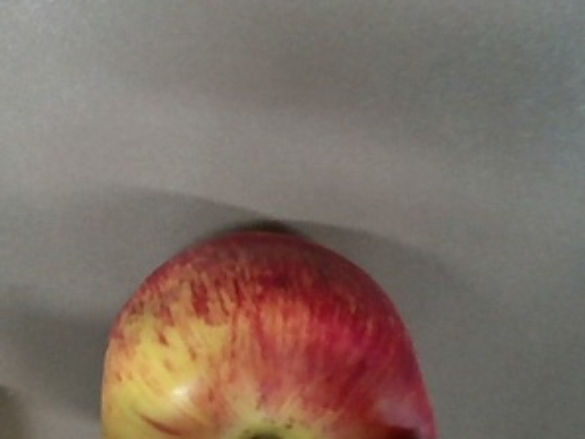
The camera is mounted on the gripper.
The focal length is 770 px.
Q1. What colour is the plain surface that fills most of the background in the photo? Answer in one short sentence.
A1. The background surface is grey.

Q2. What depth would a depth sensor at the camera report for the apple at [260, 438], in inches? Digits only.
A2. 5.9

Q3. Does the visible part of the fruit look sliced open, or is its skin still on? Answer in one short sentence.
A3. The visible part of the fruit still has its skin on and does not look sliced open.

Q4. Give me the range from the camera to the surface at [247, 382]. Measure in inches. Digits only.
A4. 5.6

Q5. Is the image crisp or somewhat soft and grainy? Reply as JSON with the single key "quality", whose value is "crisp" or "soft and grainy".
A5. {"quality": "soft and grainy"}

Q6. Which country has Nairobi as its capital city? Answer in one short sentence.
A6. Nairobi is the capital city of Kenya.

